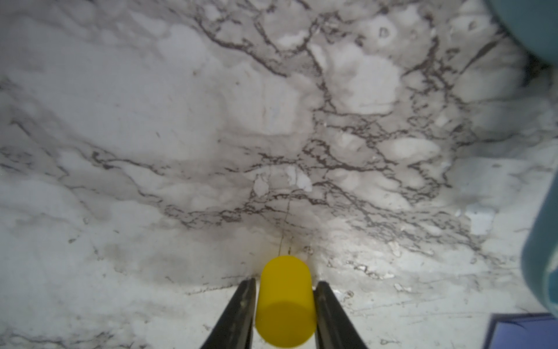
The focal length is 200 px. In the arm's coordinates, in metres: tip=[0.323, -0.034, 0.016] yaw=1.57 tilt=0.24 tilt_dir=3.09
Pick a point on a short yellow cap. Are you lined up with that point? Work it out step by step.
Short yellow cap: at (285, 302)
Going straight down, the gripper lands at: (281, 288)
Gap right in the picture ≈ 0.002 m
Gap up in the picture ≈ 0.010 m (measured parallel to the ground, though from here the point appears below the landing spot)
Picture right, in the arm's axes = (cos(yaw), sin(yaw)) = (cos(1.57), sin(1.57)) = (0.001, 1.000)
Picture up, in the arm's axes = (-sin(yaw), cos(yaw)) = (-1.000, 0.001)
Move = gap right × picture right + gap up × picture up = 0.002 × (0.001, 1.000) + 0.010 × (-1.000, 0.001) = (-0.010, 0.002) m
New position = tip + move = (0.323, -0.034) + (-0.010, 0.002) = (0.313, -0.032) m
Distance to move = √((-0.010)² + 0.002²) = 0.010 m
Lined up (within 0.02 m)? 0.010 < 0.02, so yes
